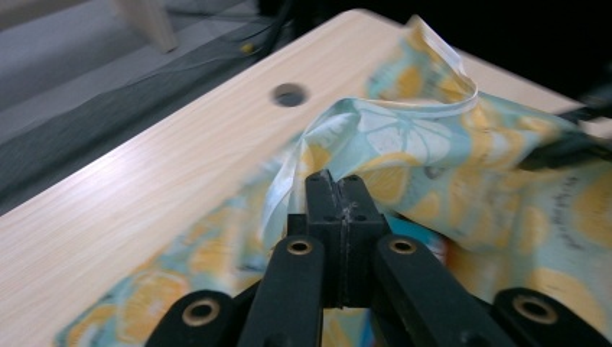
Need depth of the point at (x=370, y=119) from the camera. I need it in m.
The camera is 0.165 metres from the point at (x=370, y=119).
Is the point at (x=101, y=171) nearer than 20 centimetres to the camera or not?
no
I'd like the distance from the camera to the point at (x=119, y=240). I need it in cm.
Roughly 29.7 centimetres from the viewpoint.
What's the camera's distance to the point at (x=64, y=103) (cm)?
That's 134.0 centimetres.
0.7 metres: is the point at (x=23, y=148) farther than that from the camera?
yes
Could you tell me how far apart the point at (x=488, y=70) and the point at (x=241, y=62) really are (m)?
About 1.266 metres, straight-line.
